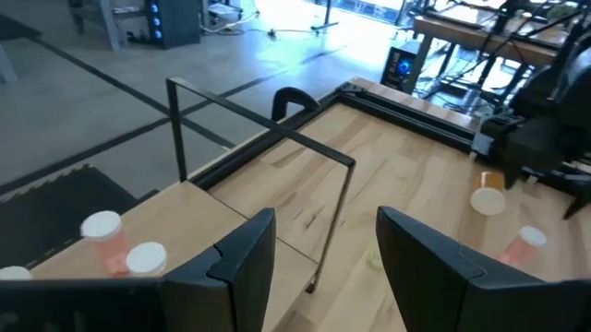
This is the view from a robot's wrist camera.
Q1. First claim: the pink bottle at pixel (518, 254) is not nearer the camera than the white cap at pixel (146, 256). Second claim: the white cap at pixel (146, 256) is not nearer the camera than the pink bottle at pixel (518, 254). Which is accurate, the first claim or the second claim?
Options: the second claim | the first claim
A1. the first claim

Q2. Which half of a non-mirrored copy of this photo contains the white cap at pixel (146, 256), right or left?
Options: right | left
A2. left

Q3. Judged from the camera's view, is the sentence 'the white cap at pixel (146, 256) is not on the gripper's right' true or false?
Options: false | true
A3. true

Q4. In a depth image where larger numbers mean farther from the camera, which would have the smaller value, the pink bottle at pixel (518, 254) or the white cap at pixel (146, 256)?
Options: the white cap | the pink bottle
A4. the white cap

